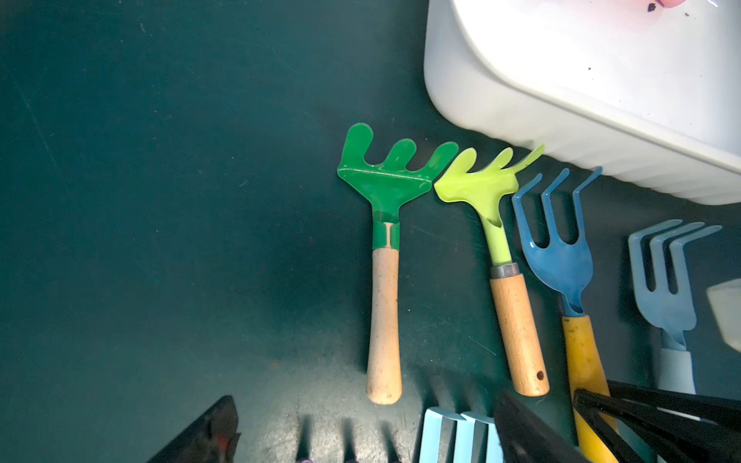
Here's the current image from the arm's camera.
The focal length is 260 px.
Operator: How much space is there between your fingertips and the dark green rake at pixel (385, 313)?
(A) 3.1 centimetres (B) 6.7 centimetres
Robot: B
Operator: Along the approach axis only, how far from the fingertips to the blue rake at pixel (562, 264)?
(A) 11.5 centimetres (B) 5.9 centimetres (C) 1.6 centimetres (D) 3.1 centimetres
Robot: A
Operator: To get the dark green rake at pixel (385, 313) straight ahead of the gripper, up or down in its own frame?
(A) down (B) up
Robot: A
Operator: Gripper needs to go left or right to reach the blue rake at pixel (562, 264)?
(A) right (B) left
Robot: A
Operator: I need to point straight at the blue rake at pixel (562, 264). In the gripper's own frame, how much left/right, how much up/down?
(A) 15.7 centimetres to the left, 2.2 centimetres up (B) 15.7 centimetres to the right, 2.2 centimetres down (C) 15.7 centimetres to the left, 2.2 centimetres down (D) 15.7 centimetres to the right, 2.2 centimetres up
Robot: B
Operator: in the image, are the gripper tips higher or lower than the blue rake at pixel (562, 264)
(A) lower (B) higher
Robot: A
